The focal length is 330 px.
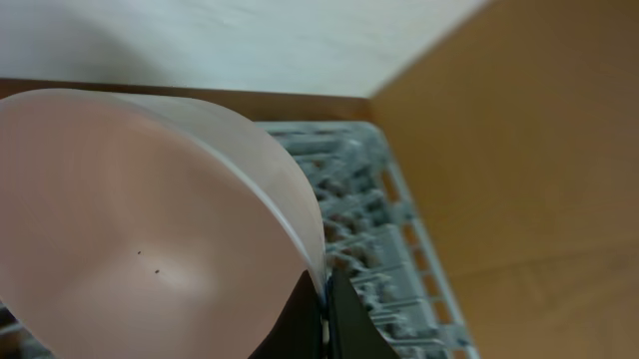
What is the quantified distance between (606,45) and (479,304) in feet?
1.450

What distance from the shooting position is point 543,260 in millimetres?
499

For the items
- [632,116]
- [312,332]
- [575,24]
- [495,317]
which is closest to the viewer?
[312,332]

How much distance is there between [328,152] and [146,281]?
0.405 meters

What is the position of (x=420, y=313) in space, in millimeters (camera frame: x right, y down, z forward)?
(155, 202, 480)

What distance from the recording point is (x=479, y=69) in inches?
21.13

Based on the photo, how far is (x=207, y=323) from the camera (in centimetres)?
14.7

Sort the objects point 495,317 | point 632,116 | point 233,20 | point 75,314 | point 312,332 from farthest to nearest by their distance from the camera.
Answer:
point 495,317 > point 632,116 > point 233,20 > point 75,314 > point 312,332

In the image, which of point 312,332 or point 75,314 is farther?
point 75,314

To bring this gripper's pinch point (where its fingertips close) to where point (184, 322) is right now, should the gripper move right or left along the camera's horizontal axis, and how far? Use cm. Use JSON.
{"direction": "left", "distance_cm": 6.0}

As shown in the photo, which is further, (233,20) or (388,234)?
(388,234)

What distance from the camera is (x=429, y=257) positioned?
47.3 cm

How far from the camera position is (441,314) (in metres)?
0.473

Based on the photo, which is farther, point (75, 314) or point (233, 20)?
point (233, 20)

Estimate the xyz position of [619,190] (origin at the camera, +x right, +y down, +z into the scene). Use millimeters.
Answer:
(399, 17, 422)

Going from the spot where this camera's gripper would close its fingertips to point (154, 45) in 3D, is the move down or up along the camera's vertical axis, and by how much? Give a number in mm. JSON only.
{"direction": "up", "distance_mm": 186}

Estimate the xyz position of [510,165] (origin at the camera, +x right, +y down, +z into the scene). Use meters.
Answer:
(0.313, -0.021, 0.518)

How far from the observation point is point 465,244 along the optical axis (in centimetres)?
59.0

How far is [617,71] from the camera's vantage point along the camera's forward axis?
0.410m

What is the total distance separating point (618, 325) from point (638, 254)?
0.106 m

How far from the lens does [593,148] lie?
0.436m

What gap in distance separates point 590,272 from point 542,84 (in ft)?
0.917

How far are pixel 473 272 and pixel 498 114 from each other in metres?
0.283

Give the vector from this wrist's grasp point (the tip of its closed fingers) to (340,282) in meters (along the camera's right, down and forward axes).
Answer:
(0.007, -0.008, -0.011)

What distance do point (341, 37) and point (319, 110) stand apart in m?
0.164

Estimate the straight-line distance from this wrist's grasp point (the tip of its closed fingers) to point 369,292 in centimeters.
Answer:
42.1

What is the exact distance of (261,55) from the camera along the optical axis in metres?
0.451
